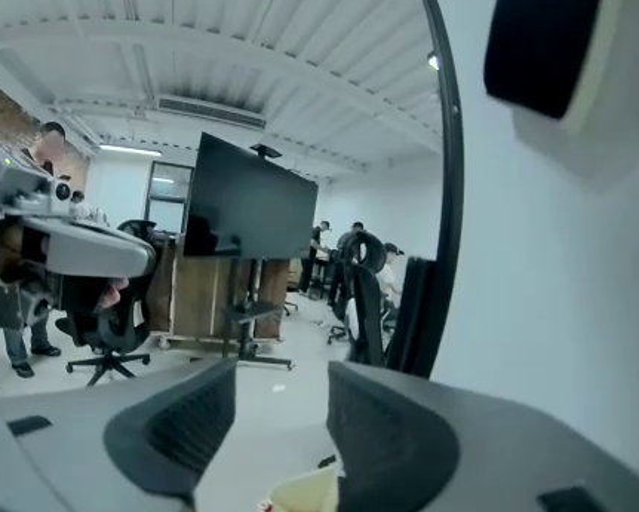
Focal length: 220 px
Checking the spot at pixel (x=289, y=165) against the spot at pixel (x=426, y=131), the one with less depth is the spot at pixel (x=426, y=131).
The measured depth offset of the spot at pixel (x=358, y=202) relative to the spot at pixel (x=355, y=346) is 12 feet.
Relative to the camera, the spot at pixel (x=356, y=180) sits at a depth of 16 feet.
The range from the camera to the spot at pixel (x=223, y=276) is 6 feet.
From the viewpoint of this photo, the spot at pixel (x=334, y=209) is 17 feet away.
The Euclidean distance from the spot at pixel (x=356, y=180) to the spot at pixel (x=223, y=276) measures 12 feet.
